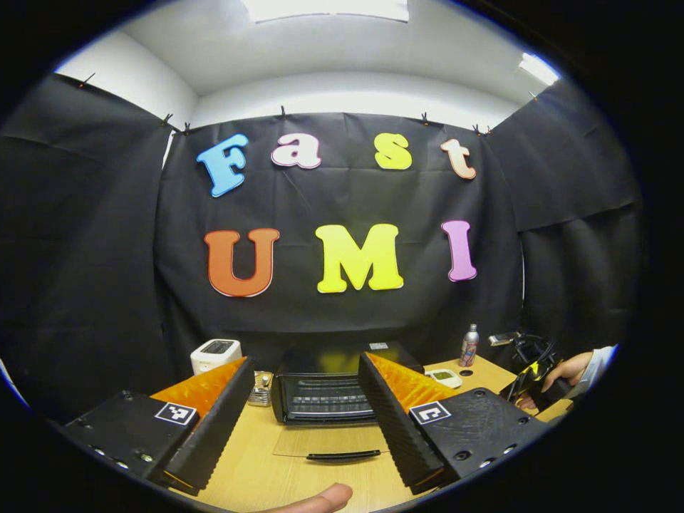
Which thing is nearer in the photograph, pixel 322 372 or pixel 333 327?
pixel 322 372

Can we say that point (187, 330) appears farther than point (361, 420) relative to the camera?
Yes

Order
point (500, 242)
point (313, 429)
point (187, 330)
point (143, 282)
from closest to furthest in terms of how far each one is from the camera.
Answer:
point (313, 429), point (143, 282), point (187, 330), point (500, 242)

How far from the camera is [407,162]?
1.03m

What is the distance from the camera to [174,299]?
2.485 ft

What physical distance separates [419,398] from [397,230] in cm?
87.4

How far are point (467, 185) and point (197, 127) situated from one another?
62.61 inches

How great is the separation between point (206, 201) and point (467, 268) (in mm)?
1184

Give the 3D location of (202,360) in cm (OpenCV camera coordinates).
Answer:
(-36.4, 32.1, 47.0)

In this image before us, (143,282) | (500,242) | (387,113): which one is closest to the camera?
(143,282)

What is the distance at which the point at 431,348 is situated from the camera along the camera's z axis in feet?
2.72

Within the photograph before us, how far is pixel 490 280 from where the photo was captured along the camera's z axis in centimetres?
88.1

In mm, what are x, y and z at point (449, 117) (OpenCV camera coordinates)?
(790, -1066, 1162)

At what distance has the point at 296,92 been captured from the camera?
1177 mm

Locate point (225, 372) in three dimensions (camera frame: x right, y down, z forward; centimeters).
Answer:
(-6.5, 7.7, 10.4)

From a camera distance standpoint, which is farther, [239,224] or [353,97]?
[353,97]

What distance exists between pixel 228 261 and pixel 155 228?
0.40 metres

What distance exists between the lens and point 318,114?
0.99 meters

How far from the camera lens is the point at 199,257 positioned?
0.81m

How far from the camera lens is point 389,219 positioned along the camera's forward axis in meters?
0.94

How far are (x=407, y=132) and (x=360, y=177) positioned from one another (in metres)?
0.47

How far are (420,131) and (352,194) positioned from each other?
667mm

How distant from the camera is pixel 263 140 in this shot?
0.93 metres
